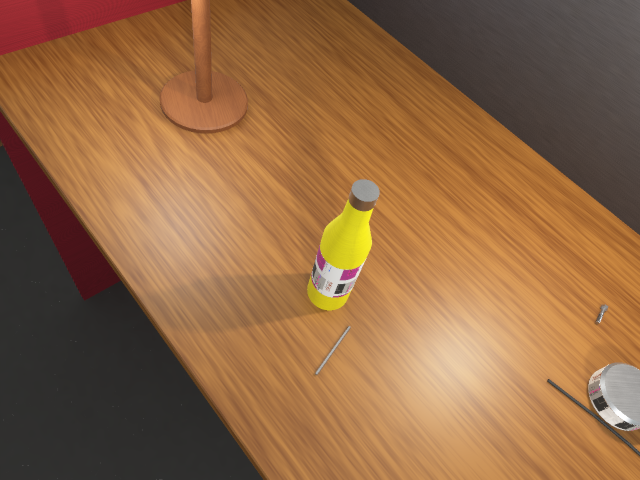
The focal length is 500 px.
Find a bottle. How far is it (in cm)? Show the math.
Pixel: (343, 249)
Edge pixels: (323, 234), (367, 254)
Size in the image = √((367 - 323)² + (254 - 234)²) = 48 px
Actual size ≈ 5.6 cm
Depth = focal length × actual size / size in the image = 500 × 5.6 / 48 = 58.3 cm
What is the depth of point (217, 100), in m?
0.872
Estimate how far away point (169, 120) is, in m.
0.842
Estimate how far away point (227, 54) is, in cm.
96.4
